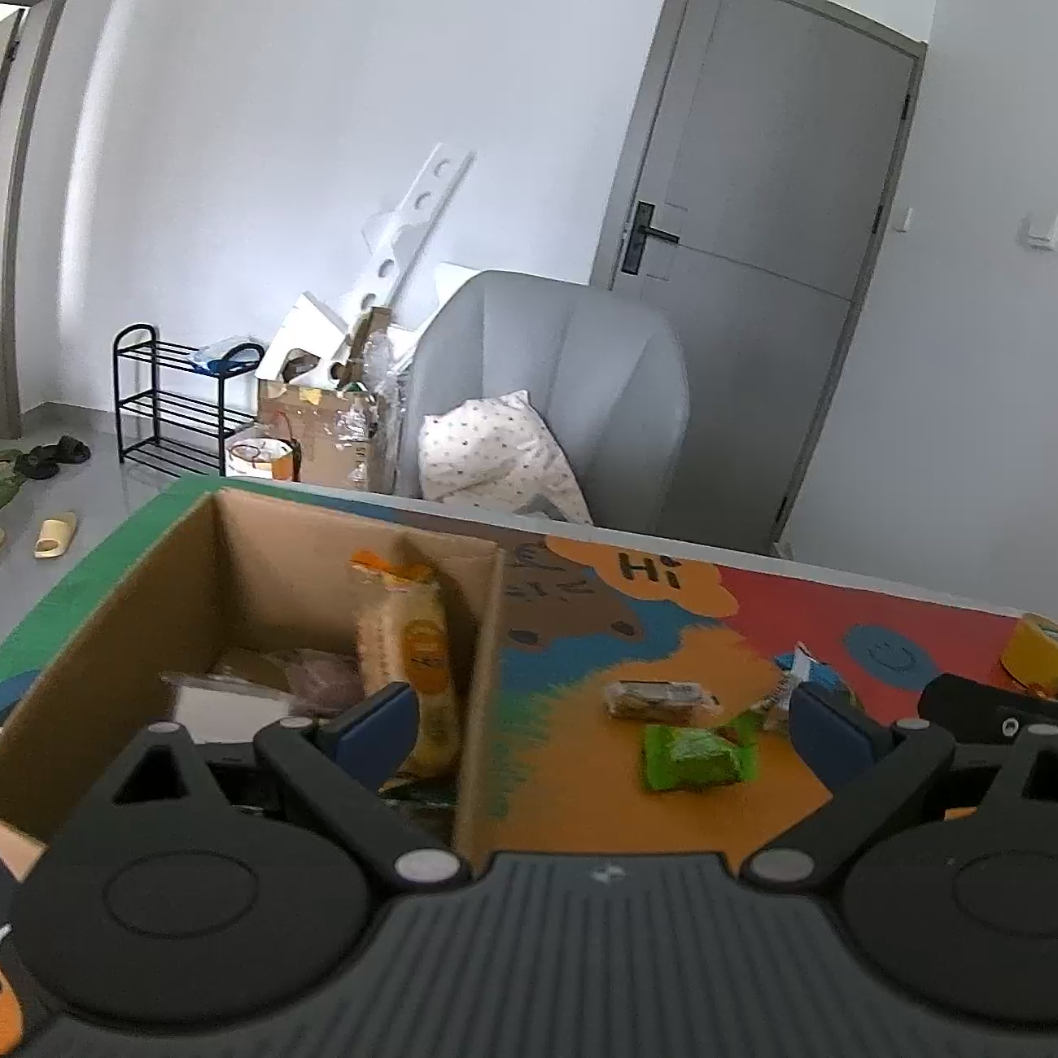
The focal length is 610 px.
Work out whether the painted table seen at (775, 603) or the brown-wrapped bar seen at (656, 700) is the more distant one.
The painted table
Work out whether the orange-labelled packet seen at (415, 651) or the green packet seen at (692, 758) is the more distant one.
The green packet
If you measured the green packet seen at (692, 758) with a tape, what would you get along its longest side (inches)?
Approx. 2.5 inches
